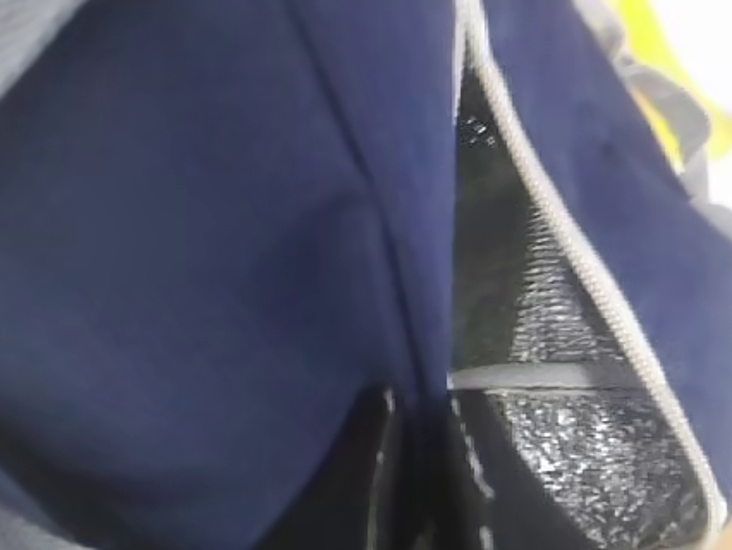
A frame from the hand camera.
Depth estimate for the spot at [463, 497], please. (in millimetres)
Roughly 90 millimeters.
Is the spot at [494, 540] or is the spot at [401, 482] the farther one from the camera?
The spot at [401, 482].
What's the depth to the spot at [368, 487] in millimetres?
I'd say 90 millimeters.
how far between the spot at [463, 497] and the spot at [494, 540]
(in millimetres)
Roughly 10 millimeters in a straight line.
What's the distance between the spot at [368, 487] and the spot at [401, 482] in millimetres?
That's roughly 15 millimeters.
What's the distance from my viewpoint to the spot at [366, 439] in millimetres?
Roughly 101 millimeters.
